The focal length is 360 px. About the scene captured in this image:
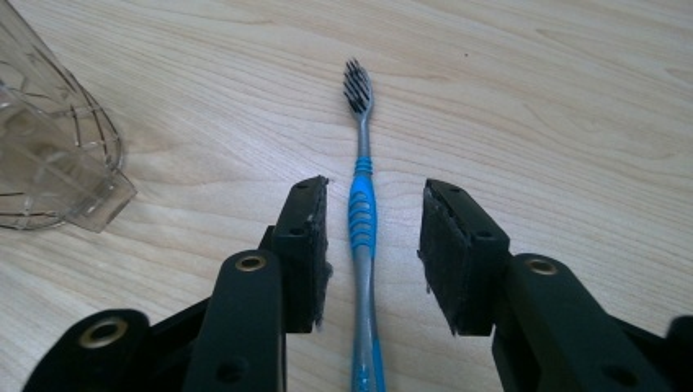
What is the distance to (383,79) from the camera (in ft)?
0.663

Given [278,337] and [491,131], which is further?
[491,131]

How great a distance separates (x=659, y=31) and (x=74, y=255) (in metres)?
0.348

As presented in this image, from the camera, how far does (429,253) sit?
98mm

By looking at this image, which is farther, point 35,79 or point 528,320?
point 35,79

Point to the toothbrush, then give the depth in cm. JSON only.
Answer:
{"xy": [362, 213], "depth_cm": 15.4}

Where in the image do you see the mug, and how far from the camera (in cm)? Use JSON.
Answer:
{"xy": [49, 155], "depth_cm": 10.5}

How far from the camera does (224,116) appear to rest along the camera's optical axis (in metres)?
0.189

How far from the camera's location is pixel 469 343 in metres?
0.143

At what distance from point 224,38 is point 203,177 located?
95 millimetres

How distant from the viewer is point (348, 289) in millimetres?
152

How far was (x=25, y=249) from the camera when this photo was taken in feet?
0.519

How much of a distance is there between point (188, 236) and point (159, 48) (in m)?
0.124

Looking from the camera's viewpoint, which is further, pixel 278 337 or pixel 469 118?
pixel 469 118

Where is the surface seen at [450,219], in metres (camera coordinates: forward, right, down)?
(0.085, 0.025, 0.006)

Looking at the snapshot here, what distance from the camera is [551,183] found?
17.4 centimetres

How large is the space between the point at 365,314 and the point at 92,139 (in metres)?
0.141

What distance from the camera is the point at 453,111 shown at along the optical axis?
0.192 meters

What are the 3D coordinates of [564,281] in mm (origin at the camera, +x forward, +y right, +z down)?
(66, 41, 16)
